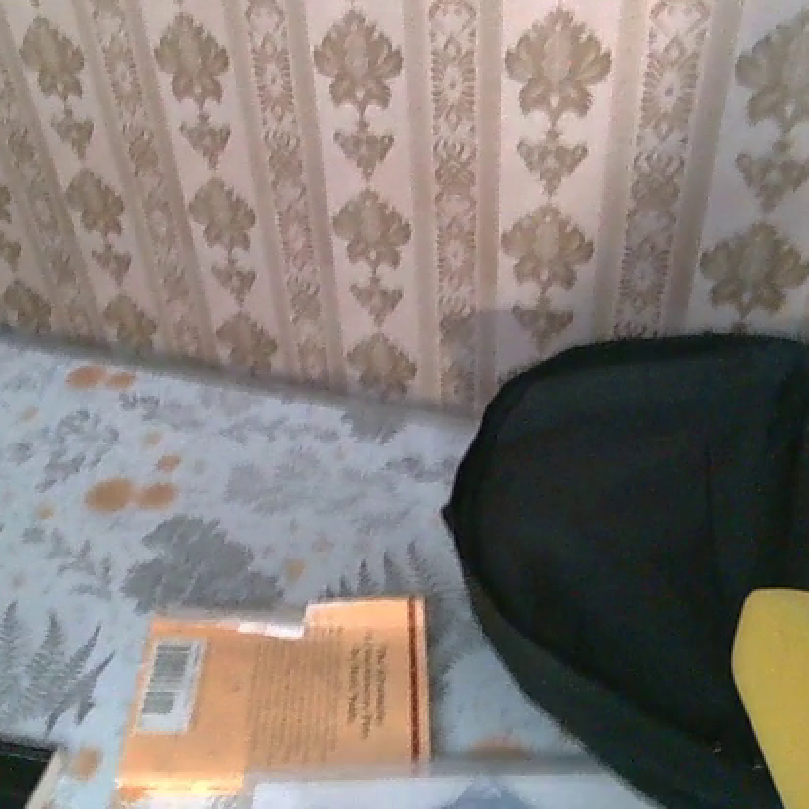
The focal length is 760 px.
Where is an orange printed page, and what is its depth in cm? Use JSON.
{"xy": [238, 696], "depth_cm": 44.5}
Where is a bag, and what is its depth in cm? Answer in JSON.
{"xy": [646, 482], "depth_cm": 45.0}
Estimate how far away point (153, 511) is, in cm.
60.3
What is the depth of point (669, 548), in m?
0.410
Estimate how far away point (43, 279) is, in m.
0.817
